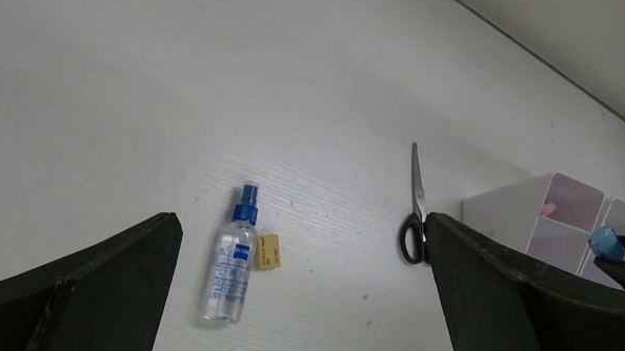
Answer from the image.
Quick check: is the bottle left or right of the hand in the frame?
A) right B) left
B
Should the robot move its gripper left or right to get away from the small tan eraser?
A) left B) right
B
